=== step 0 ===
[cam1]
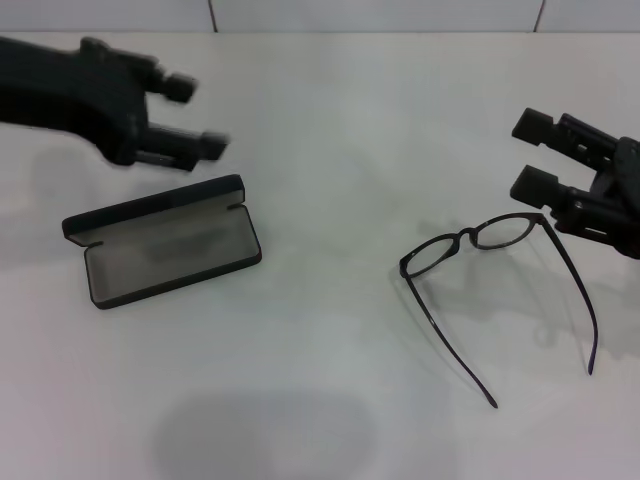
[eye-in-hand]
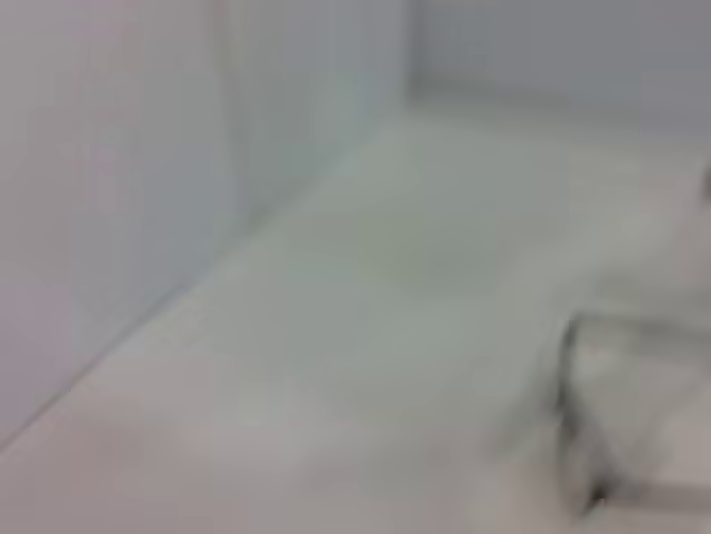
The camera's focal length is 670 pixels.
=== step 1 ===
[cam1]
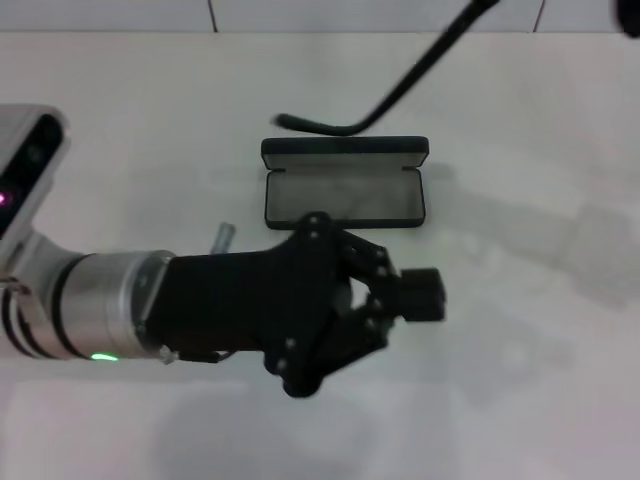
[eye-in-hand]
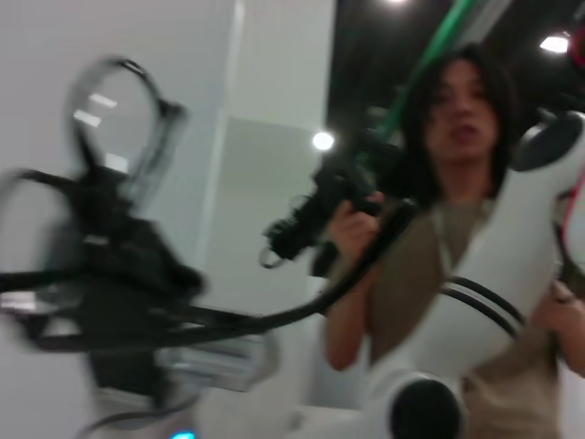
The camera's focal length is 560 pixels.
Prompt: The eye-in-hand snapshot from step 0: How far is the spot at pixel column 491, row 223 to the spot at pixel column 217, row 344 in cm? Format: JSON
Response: {"answer_cm": 36.9}

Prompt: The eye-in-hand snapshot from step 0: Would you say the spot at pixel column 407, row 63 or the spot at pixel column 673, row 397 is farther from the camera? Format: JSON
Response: {"answer": "spot at pixel column 407, row 63"}

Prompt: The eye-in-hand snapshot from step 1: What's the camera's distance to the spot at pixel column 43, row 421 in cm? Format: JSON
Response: {"answer_cm": 70.8}

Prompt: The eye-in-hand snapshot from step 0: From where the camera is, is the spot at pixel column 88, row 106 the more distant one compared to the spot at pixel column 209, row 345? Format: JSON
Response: {"answer": false}

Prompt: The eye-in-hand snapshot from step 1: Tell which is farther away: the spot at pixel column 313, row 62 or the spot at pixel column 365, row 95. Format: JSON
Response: {"answer": "spot at pixel column 365, row 95"}

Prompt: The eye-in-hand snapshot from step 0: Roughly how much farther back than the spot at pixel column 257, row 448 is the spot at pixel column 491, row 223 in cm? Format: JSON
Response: {"answer_cm": 29.1}

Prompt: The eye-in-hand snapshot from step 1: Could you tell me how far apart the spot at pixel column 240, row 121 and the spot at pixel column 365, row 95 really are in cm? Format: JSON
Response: {"answer_cm": 293.6}

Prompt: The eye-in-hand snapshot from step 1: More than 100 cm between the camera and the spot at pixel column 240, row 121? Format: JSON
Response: {"answer": true}

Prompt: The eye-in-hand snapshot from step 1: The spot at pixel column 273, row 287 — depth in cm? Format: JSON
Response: {"answer_cm": 182.2}

